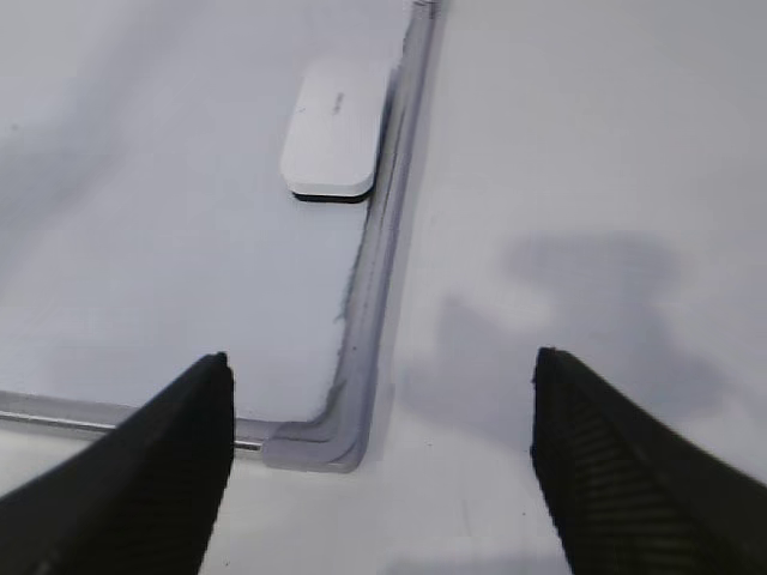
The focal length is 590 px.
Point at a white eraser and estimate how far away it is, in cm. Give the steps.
Pixel: (328, 162)
Opposite edges: (290, 122), (379, 135)
Apparent size = √((379 − 290)² + (135 − 122)²) = 90 px
Actual size ≈ 6.5 cm
Distance = focal length × actual size ÷ apparent size = 590 × 6.5 ÷ 90 = 42.6 cm
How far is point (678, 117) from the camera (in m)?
0.453
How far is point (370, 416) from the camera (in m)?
0.323
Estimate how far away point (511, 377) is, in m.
0.337
